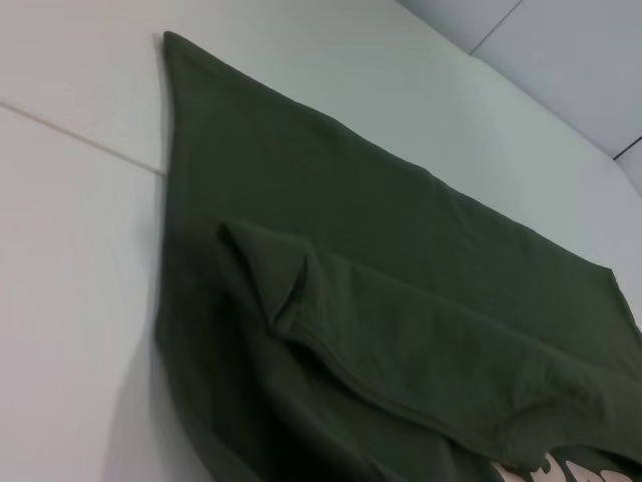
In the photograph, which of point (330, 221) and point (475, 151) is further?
point (475, 151)

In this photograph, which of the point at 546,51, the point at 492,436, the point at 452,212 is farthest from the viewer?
the point at 546,51

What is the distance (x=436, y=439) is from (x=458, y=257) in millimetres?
180

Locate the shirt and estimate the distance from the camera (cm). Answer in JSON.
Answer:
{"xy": [401, 331], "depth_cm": 36.1}

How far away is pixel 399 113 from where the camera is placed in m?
0.59

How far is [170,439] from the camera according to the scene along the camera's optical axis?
9.02 inches

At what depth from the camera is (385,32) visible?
72.2cm

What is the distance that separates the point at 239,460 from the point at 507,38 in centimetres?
86.1

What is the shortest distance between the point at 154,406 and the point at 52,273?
0.216 feet

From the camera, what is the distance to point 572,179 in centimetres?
84.5

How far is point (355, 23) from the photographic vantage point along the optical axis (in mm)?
672

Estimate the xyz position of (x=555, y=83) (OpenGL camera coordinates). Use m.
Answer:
(0.391, 0.262, -1.001)

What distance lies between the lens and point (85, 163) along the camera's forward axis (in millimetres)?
291

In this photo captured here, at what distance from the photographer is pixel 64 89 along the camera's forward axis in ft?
1.02

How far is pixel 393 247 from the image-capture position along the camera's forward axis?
415mm

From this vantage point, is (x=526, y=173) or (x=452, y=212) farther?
(x=526, y=173)

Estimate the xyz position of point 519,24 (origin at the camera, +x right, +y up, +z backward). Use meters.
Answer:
(0.304, 0.328, -0.917)
